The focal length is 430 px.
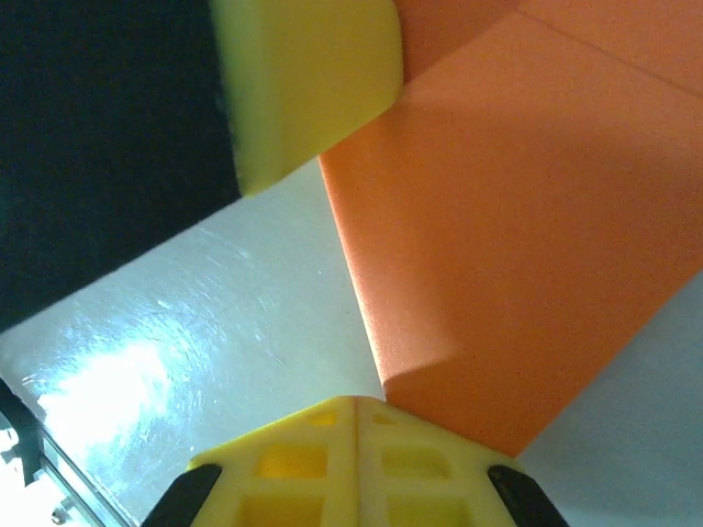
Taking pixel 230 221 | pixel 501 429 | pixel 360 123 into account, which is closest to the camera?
pixel 360 123

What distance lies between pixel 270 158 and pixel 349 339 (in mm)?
61

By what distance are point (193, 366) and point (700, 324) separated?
129 millimetres

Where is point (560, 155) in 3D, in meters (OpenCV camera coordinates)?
(0.032, -0.016, 0.064)

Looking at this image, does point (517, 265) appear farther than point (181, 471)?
No

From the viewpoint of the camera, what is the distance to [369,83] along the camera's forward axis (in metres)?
0.06

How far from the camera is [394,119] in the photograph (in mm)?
76

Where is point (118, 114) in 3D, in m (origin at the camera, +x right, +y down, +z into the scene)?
(-0.022, -0.014, 0.040)

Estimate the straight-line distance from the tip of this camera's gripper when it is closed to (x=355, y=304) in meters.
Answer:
0.03

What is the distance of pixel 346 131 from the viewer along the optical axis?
0.190ft

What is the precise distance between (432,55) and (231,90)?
0.04 metres

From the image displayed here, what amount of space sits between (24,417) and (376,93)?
30.1 centimetres

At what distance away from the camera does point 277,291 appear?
107mm

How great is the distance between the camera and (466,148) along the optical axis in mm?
71

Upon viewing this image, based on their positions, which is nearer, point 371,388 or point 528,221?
point 528,221

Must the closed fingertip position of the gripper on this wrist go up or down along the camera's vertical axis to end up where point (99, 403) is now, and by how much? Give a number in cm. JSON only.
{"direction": "down", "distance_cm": 3.0}

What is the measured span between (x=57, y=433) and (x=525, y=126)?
28.5 cm

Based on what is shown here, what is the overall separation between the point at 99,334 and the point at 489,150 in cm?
16.4

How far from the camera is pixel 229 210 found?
0.351ft

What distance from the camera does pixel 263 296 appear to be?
11.0 centimetres

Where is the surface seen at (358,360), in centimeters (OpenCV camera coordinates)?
(0.2, 2.2, 10.0)

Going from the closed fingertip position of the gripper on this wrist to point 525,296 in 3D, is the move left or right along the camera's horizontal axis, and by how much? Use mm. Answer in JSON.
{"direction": "right", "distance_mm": 28}

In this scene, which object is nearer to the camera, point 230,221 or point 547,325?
point 547,325

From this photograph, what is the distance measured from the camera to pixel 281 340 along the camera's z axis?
0.11 meters

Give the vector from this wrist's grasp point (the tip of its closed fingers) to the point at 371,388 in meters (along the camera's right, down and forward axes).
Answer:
(0.004, -0.005, 0.006)

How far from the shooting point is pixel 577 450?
78mm

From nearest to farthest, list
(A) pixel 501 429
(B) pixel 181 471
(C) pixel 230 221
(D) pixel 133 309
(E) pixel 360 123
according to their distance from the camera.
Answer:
1. (E) pixel 360 123
2. (A) pixel 501 429
3. (C) pixel 230 221
4. (D) pixel 133 309
5. (B) pixel 181 471
